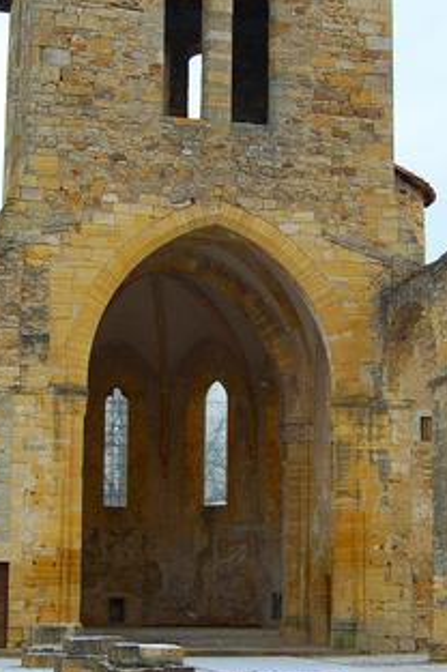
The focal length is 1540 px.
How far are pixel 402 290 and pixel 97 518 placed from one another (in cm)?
954

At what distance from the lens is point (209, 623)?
26.8 meters

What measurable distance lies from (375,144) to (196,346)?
25.1ft

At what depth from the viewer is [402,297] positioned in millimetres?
19777

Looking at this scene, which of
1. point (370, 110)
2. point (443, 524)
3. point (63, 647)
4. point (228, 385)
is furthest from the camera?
point (228, 385)

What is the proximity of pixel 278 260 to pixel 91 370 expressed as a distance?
321 inches

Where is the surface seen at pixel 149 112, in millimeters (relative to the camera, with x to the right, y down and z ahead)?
(-974, -2940, 20305)

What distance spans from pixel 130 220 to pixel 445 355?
4531 mm

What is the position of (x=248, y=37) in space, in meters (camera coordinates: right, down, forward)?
(0.37, -4.51, 23.27)

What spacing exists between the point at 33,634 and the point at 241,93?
10137 millimetres

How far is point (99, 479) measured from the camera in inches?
1079

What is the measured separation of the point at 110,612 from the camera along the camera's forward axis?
2722cm

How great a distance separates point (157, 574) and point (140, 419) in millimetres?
2785

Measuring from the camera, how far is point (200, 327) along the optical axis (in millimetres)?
27361

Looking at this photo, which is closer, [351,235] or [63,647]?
[63,647]

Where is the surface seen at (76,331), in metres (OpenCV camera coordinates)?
(-1.86, -0.05, 19.52)

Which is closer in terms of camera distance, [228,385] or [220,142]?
[220,142]

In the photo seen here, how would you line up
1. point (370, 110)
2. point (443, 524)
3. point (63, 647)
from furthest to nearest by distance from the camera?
point (370, 110), point (443, 524), point (63, 647)

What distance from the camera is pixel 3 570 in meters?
18.8

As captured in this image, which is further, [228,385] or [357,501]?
[228,385]

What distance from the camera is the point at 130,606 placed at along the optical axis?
27.3 metres

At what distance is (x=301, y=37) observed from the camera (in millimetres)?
21065

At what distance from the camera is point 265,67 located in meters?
23.1
